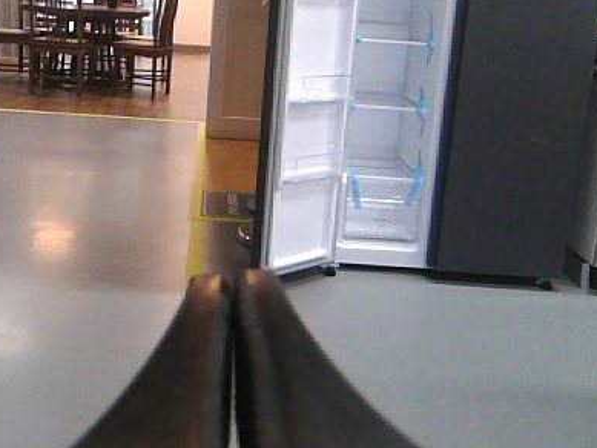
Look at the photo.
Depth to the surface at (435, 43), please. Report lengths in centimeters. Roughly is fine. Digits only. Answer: 275
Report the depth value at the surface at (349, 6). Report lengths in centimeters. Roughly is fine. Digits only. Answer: 246
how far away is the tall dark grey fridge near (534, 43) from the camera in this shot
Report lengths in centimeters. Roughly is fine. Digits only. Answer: 262
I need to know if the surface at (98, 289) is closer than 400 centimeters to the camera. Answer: Yes.
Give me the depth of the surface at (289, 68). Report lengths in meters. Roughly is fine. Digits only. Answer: 2.35
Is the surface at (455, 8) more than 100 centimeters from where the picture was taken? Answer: Yes.
